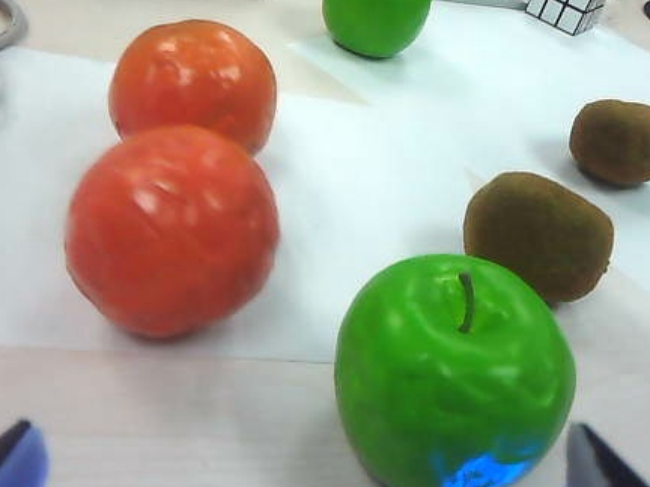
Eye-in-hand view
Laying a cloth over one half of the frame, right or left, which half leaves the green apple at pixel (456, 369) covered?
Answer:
right
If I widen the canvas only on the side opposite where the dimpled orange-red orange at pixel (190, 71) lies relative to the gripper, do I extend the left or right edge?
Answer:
right
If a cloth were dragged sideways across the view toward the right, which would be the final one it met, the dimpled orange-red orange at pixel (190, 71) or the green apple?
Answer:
the green apple
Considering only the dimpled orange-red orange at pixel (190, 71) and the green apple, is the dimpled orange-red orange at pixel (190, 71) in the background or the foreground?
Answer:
the background
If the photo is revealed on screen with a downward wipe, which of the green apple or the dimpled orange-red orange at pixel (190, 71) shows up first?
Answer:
the dimpled orange-red orange
